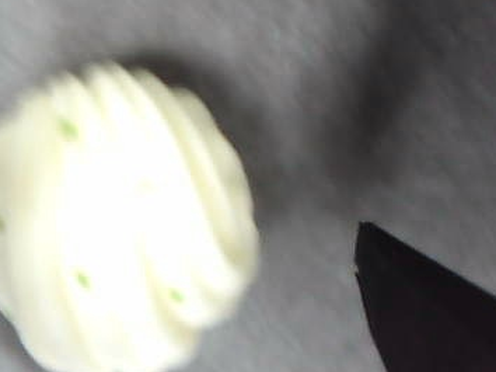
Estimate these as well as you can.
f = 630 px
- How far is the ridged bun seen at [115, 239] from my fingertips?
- about 1.5 centimetres
